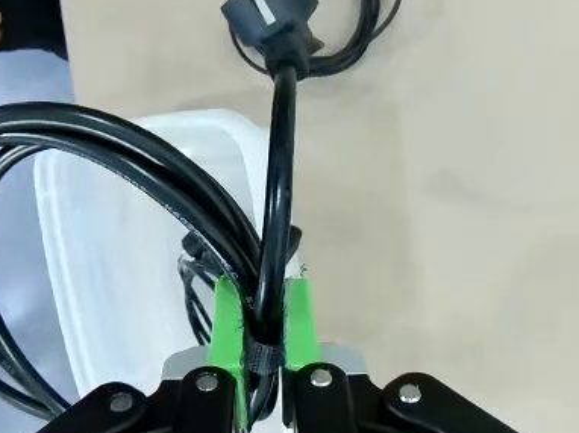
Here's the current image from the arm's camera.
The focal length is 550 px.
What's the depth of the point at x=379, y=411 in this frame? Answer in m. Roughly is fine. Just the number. 0.10
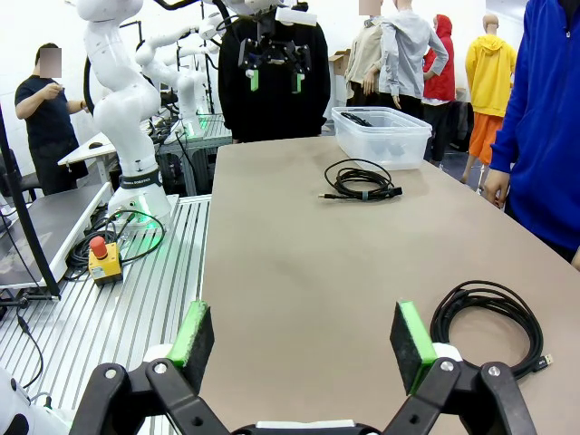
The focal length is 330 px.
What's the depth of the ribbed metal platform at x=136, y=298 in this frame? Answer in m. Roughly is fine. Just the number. 0.64
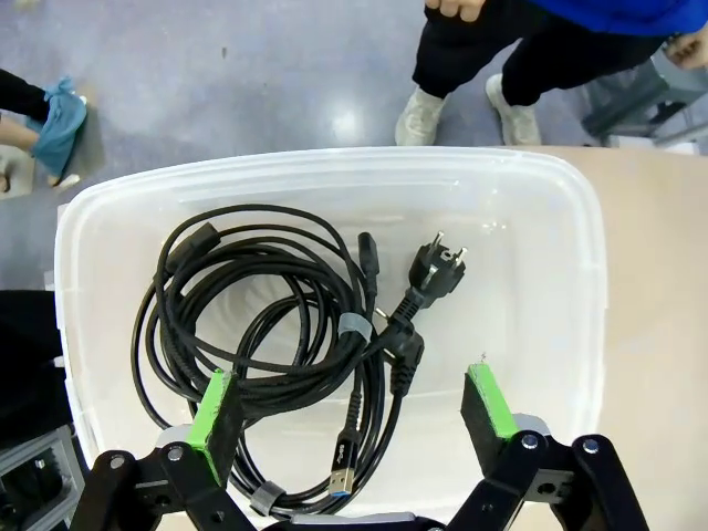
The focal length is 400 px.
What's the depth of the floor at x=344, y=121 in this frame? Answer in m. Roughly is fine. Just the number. 1.19
